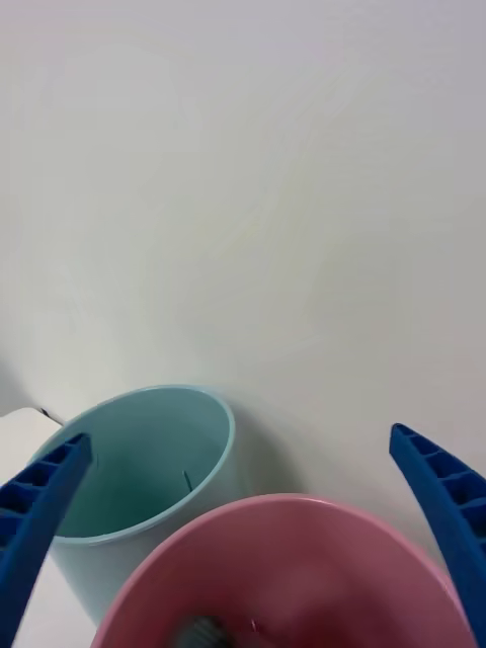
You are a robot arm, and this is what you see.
distance from camera to the light blue bin at (x=152, y=466)? [m] Tell me briefly.
Answer:
Around 0.397m.
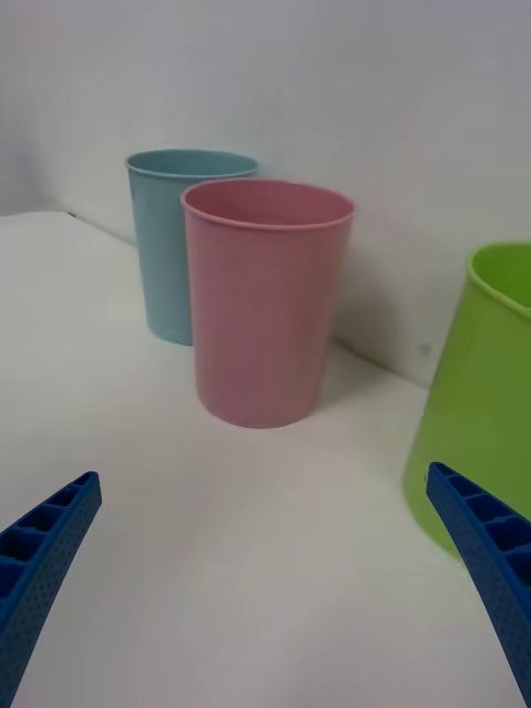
distance from camera to the pink bin at (x=266, y=309)? [m] Tell me briefly.
Answer:
Around 0.386m.
